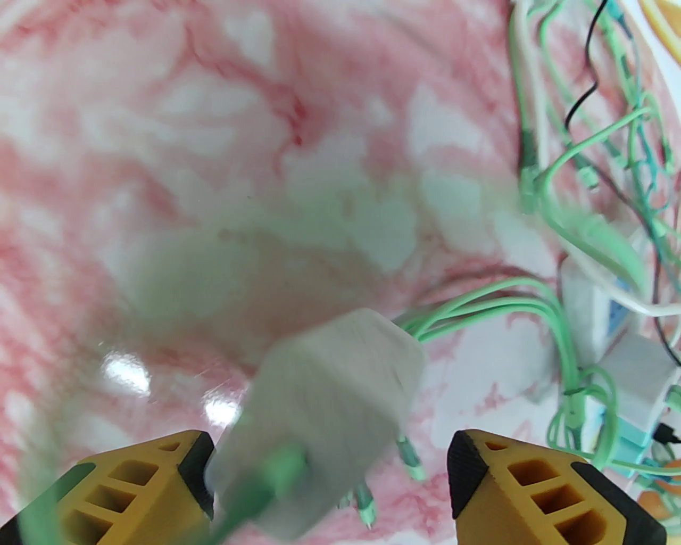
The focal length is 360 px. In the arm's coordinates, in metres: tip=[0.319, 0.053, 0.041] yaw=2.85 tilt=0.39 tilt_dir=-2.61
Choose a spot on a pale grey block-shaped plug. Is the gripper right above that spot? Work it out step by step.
Pale grey block-shaped plug: pixel (330, 395)
Where the gripper would land: (311, 439)
Offset right in the picture ≈ 0.001 m
Offset up in the picture ≈ 0.022 m
Picture right, in the arm's axes = (cos(yaw), sin(yaw)) = (cos(2.85), sin(2.85)) = (-0.958, 0.287)
Picture up, in the arm's axes = (-sin(yaw), cos(yaw)) = (-0.287, -0.958)
Move = offset right * picture right + offset up * picture up = 0.001 * (-0.958, 0.287) + 0.022 * (-0.287, -0.958) = (-0.007, -0.021) m
Goal = tip + move = (0.319, 0.053) + (-0.007, -0.021) = (0.312, 0.032) m
Length of the move = sqrt((-0.007)^2 + (-0.021)^2) = 0.022 m
Lined up (within 0.02 m)? 0.022 >= 0.02, so no
